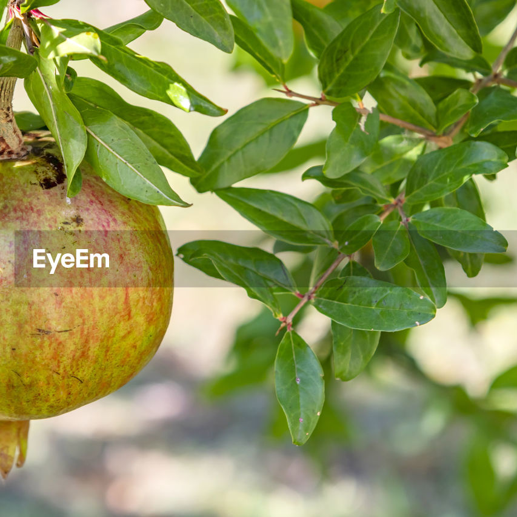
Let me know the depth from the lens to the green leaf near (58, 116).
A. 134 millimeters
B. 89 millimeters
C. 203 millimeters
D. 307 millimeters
D. 307 millimeters
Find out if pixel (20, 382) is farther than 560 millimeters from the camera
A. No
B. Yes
A. No
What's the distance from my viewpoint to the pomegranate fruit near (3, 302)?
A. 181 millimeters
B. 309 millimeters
B. 309 millimeters
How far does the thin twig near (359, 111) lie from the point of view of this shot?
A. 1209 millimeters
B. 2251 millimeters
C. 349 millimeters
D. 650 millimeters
C. 349 millimeters
